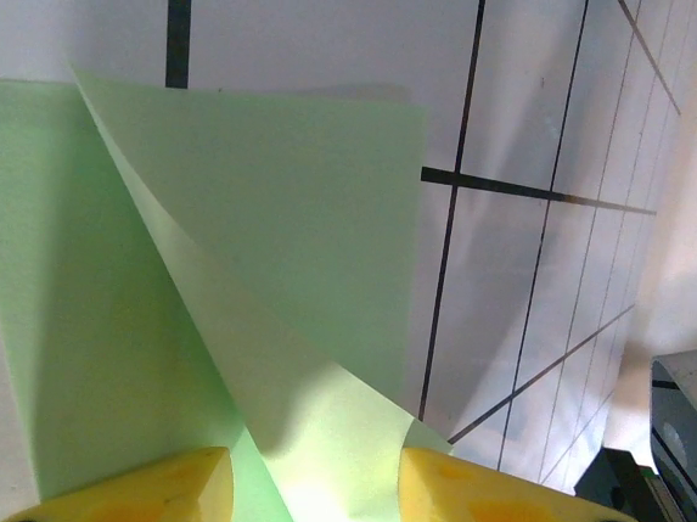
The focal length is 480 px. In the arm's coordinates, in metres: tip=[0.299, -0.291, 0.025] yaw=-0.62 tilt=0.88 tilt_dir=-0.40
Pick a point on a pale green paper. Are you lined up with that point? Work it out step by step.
Pale green paper: at (290, 158)
Going straight down, the gripper lands at: (285, 455)
Offset right in the picture ≈ 0.011 m
Offset up in the picture ≈ 0.058 m
Picture right, in the arm's axes = (cos(yaw), sin(yaw)) = (cos(-0.62), sin(-0.62)) = (0.814, -0.581)
Picture up, in the arm's axes = (-sin(yaw), cos(yaw)) = (0.581, 0.814)
Move = offset right · picture right + offset up · picture up = 0.011 · (0.814, -0.581) + 0.058 · (0.581, 0.814) = (0.043, 0.041) m
Target = tip + move = (0.299, -0.291) + (0.043, 0.041) = (0.342, -0.250) m
Distance to move = √(0.043² + 0.041²) = 0.059 m
Lined up (within 0.02 m)? 0.059 ≥ 0.02, so no
